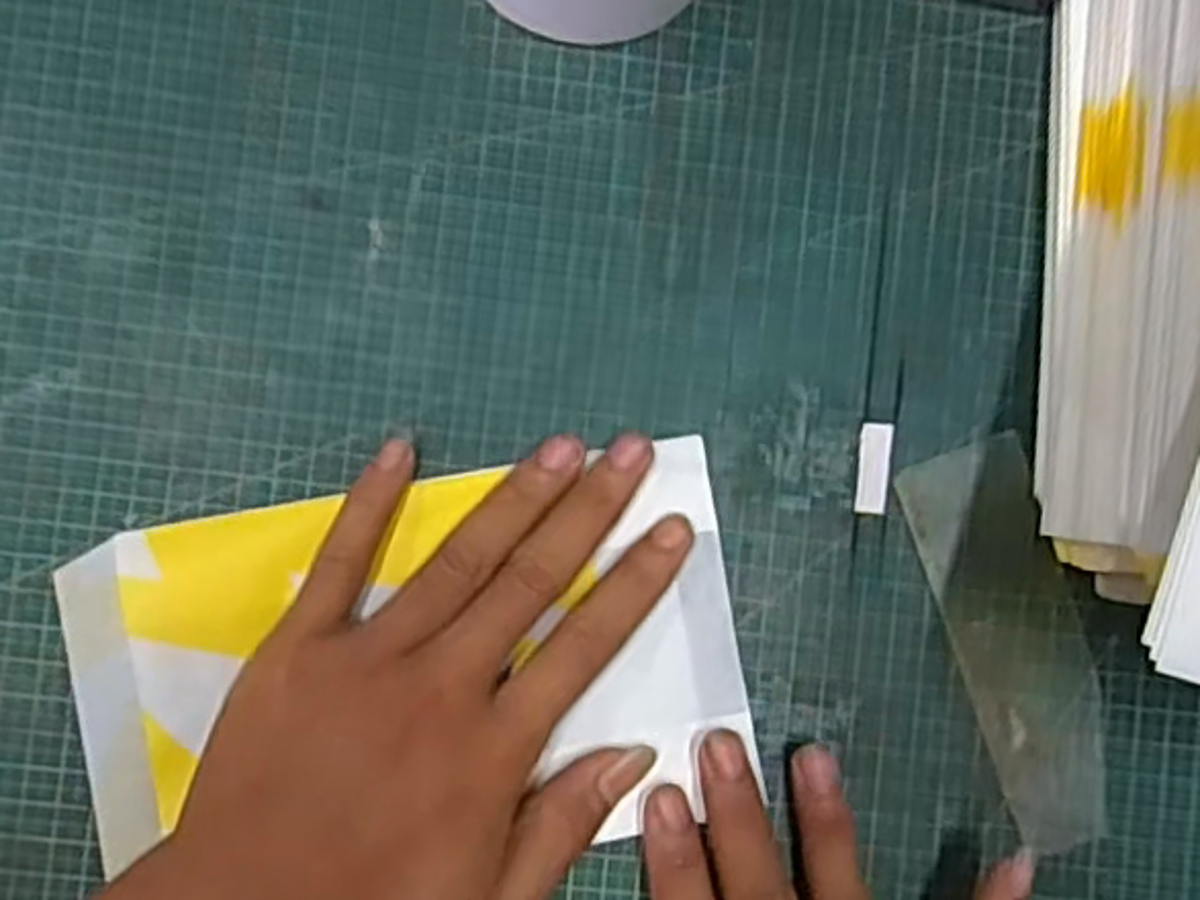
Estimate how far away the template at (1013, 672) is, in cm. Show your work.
Edges: (950, 450), (1087, 846)
Physical span ≈ 12.8 cm
Span in the image = √((1087 - 950)² + (846 - 450)²) = 419 px
Focal length ≈ 1140 px
Distance from the camera = focal length × physical span / span in the image = 1140 × 12.8 / 419 = 34.8 cm
